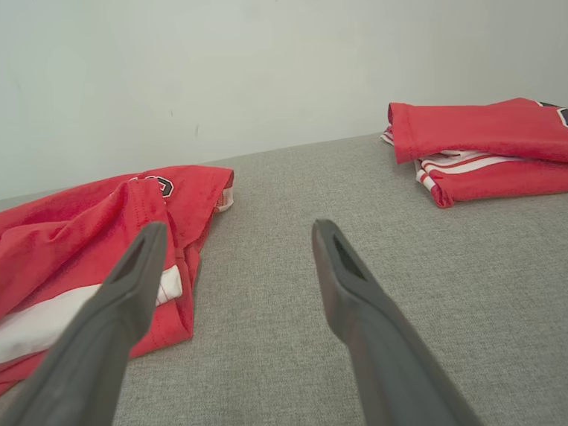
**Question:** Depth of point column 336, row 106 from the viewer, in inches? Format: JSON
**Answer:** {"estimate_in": 24.4}

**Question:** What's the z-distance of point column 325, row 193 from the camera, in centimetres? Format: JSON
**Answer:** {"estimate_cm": 33.5}

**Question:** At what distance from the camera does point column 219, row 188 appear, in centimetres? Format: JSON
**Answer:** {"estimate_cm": 30.3}

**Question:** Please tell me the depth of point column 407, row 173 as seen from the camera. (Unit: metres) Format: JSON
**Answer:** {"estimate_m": 0.349}

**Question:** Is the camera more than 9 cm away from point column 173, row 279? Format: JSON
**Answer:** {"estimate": true}

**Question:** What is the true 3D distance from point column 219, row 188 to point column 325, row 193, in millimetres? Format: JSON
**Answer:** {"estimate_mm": 96}

